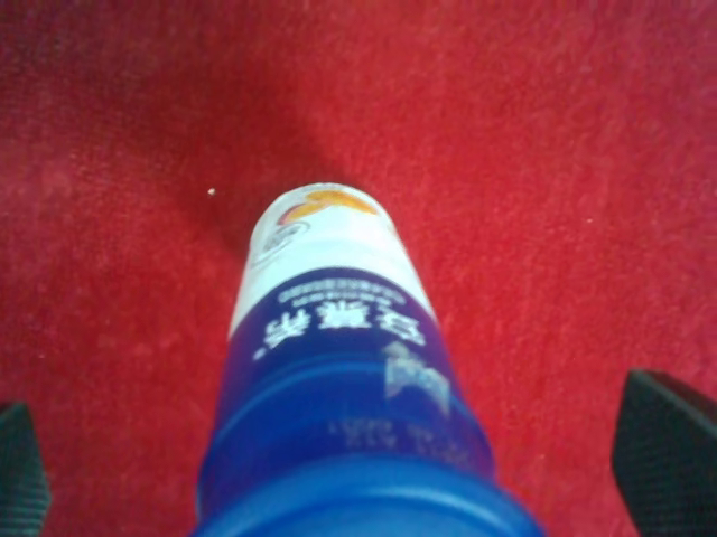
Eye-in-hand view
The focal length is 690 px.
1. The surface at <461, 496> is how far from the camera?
Approximately 8.1 cm.
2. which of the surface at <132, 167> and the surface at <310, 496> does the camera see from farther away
The surface at <132, 167>.
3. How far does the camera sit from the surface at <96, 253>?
Approximately 24.4 cm.
